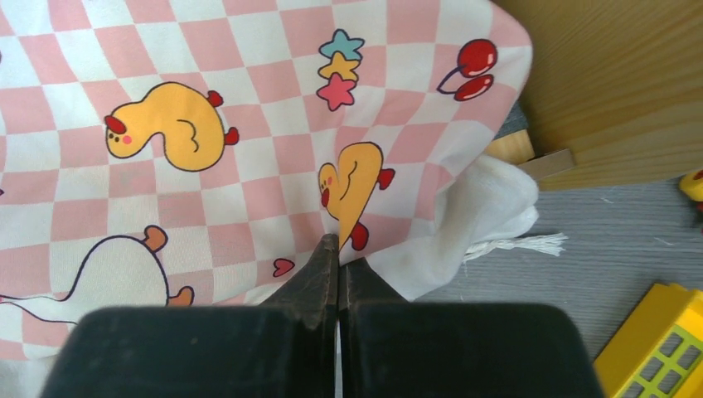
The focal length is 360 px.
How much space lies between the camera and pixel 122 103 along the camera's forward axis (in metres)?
0.184

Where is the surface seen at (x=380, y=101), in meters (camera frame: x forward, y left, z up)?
(0.154, -0.015, 0.044)

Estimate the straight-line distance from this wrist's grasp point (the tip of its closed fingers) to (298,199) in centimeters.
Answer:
4.0

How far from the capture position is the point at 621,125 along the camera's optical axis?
13.0cm

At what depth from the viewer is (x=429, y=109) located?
0.143m

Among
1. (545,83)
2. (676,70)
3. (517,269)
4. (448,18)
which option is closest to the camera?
(676,70)

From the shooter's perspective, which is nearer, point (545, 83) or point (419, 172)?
point (419, 172)

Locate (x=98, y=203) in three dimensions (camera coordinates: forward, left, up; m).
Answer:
(0.180, 0.126, 0.000)

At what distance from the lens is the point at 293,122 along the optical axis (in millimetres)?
177

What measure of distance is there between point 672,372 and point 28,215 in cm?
40.8

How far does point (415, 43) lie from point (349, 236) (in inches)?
3.36

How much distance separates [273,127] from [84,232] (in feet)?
0.349

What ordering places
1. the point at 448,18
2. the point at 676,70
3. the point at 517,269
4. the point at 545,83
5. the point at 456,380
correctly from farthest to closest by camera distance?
the point at 517,269 → the point at 545,83 → the point at 448,18 → the point at 676,70 → the point at 456,380

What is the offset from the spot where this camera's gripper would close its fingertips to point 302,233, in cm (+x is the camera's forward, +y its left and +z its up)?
(2.5, 1.9, 0.4)

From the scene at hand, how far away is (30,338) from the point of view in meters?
0.170

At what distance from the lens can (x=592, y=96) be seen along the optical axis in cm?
14.0

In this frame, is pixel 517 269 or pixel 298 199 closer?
pixel 298 199

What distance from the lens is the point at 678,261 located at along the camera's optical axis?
250mm

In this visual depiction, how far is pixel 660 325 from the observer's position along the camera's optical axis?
0.226 m

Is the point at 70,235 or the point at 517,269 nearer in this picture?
the point at 70,235

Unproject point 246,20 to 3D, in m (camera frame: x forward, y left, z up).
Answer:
(0.171, 0.048, 0.088)

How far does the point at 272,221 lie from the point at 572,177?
146 millimetres

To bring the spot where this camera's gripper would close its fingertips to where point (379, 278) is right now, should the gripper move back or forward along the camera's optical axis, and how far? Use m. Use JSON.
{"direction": "back", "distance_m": 0.051}

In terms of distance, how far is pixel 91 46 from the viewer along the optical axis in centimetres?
17.7

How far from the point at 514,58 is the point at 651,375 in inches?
10.13

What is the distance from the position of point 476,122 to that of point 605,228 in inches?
7.36

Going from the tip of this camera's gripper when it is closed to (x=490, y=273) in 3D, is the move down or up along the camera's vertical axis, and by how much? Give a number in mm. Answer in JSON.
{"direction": "down", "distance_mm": 33}
